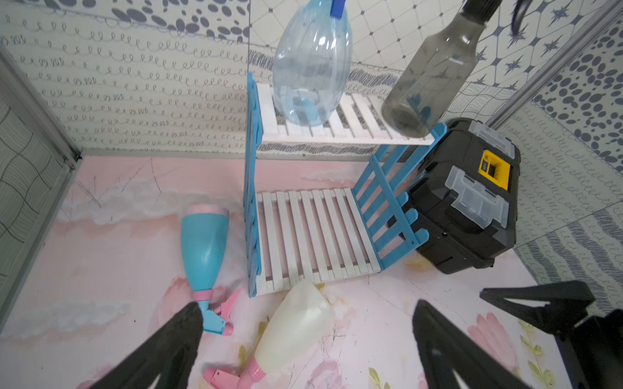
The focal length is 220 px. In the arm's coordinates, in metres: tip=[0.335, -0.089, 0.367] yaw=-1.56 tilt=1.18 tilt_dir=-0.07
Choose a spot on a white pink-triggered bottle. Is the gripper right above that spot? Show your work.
White pink-triggered bottle: at (301, 320)
Where the gripper would land: (265, 364)
Error right in the image ≈ 0.049 m
Error up in the image ≈ 0.049 m
Image right, in the arm's axes = (cos(yaw), sin(yaw)) = (cos(-1.56), sin(-1.56)) = (0.011, -1.000)
Image up, in the arm's axes = (-sin(yaw), cos(yaw)) = (1.000, 0.011)
Move = error right × image right + error up × image up = 0.049 × (0.011, -1.000) + 0.049 × (1.000, 0.011) = (0.050, -0.048) m
Goal = tip + move = (0.335, -0.089) + (0.050, -0.048) = (0.385, -0.137) m
Length of the move = √(0.050² + (-0.048)²) = 0.069 m
Lined up (within 0.02 m)? 0.069 ≥ 0.02, so no
